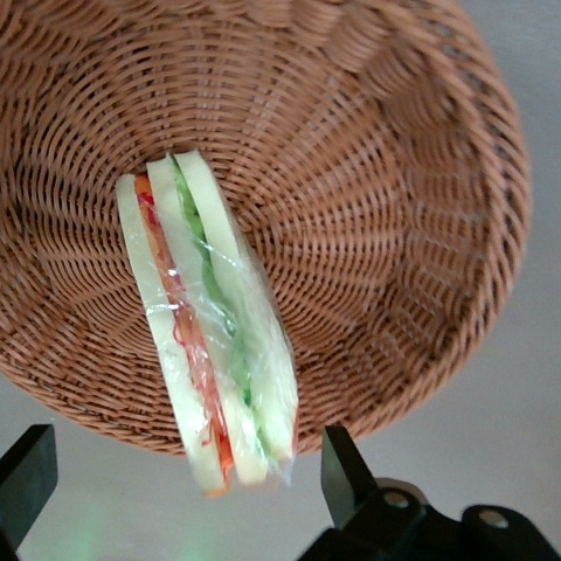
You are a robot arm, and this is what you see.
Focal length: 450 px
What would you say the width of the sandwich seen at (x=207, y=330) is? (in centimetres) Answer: Probably around 5.7 cm.
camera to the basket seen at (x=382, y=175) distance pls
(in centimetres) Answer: It's roughly 22.4 cm from the lens.
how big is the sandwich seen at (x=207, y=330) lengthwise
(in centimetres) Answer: It measures roughly 15.1 cm.
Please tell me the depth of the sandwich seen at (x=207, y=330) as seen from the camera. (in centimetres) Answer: About 19.7 cm.
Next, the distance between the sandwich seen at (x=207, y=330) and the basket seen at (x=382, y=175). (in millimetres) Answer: ~116 mm
